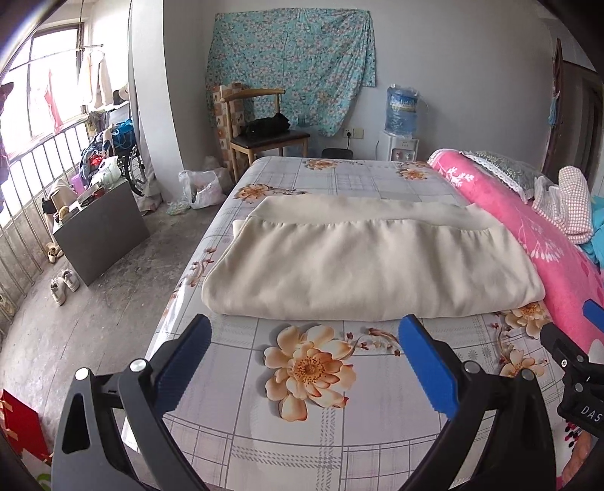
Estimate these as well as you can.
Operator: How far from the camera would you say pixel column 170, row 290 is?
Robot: Roughly 91.6 centimetres.
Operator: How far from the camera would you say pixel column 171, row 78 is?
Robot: Roughly 99.7 centimetres.
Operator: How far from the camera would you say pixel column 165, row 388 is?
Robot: Roughly 6.2 centimetres.
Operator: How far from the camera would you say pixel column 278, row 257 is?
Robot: Roughly 30.9 centimetres.
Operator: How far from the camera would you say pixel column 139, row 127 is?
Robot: Roughly 121.4 centimetres.
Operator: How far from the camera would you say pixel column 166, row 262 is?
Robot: Roughly 105.1 centimetres.
